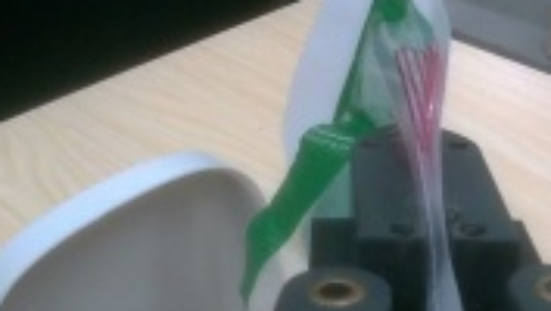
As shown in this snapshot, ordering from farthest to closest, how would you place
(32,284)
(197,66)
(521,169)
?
(197,66) → (521,169) → (32,284)

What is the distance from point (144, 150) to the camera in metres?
0.484

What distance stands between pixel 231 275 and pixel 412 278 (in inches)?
4.41

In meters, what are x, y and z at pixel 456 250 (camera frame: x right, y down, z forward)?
(0.022, 0.011, 0.079)

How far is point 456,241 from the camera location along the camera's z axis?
0.261 ft

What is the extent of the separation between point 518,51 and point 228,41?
1.465 meters

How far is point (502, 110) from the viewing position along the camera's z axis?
0.481 metres

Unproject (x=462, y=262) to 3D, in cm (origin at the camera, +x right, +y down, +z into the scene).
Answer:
(2.2, 1.3, 7.9)

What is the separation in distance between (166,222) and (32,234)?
0.029 m

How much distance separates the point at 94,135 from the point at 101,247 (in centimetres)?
37.0

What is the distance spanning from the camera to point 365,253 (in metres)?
0.080

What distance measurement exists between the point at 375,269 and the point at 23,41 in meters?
0.953

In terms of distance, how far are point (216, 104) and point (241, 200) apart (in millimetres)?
356

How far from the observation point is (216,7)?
1177 mm

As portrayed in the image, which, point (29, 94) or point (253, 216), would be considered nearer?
point (253, 216)

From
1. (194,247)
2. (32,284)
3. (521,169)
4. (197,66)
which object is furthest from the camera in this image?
(197,66)

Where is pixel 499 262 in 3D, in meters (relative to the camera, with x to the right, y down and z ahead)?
(0.027, 0.013, 0.078)

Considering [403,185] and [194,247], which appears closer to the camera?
[403,185]

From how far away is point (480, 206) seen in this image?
3.39 inches

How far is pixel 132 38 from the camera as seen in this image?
3.523ft

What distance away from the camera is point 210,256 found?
17.8 cm

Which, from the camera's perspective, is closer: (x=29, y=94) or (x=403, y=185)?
(x=403, y=185)

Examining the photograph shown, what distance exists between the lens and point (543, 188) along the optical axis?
407 mm
